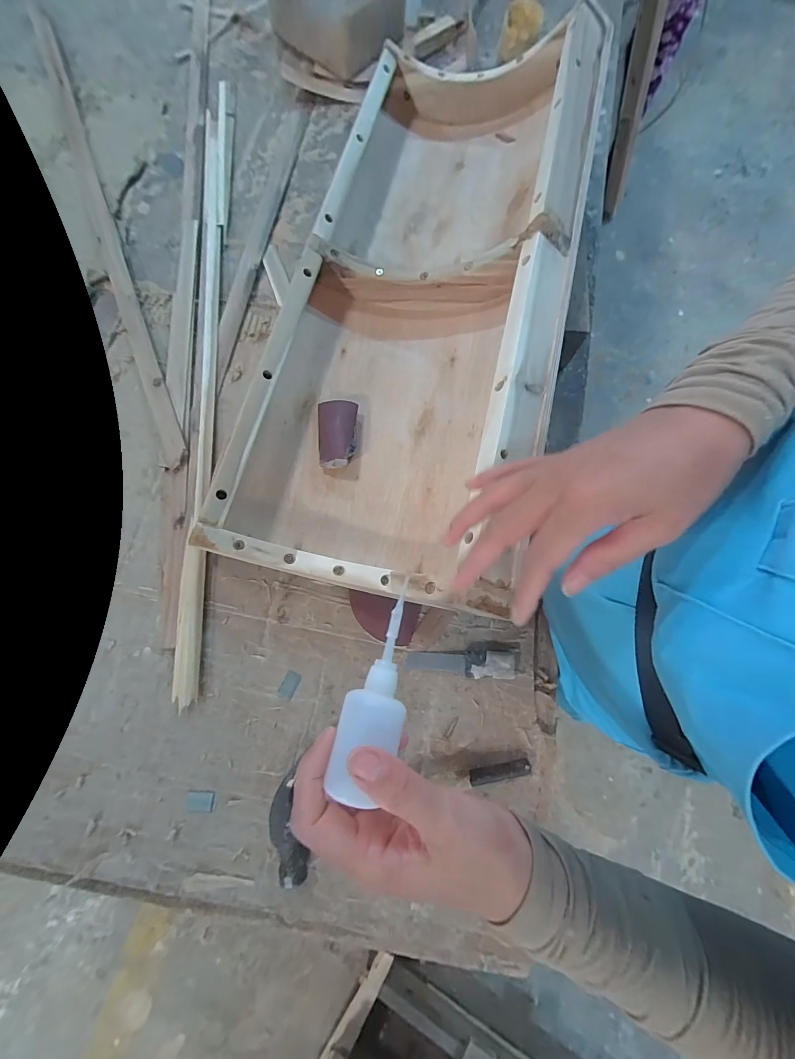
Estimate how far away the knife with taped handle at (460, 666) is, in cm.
38.1
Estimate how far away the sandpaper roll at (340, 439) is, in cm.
41.2
